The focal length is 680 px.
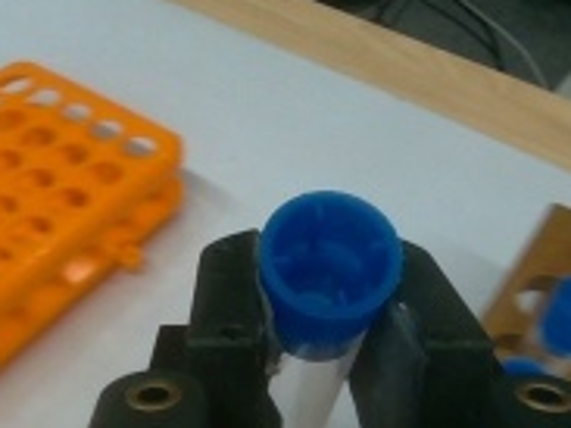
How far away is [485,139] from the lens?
41.5 centimetres

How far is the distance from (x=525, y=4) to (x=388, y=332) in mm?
1870

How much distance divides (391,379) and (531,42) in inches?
68.26

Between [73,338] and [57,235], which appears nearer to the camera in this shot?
[57,235]

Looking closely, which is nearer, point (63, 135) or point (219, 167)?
point (63, 135)

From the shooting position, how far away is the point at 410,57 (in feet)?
1.672

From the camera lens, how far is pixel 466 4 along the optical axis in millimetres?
1765

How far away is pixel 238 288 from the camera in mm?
84

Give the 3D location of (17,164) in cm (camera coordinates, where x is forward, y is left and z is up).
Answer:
(32.2, 13.0, 2.4)

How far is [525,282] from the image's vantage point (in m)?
0.230

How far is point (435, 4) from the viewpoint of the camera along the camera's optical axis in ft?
5.793

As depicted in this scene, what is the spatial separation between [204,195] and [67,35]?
191mm

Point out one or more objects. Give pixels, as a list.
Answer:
- clear plastic test tube [316,335]

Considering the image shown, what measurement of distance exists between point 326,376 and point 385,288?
0.018 metres

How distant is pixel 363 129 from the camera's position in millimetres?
417

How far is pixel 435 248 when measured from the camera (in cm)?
35.3

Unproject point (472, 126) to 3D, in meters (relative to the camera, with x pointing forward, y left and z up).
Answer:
(0.457, -0.122, 0.057)

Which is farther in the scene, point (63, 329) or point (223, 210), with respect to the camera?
point (223, 210)
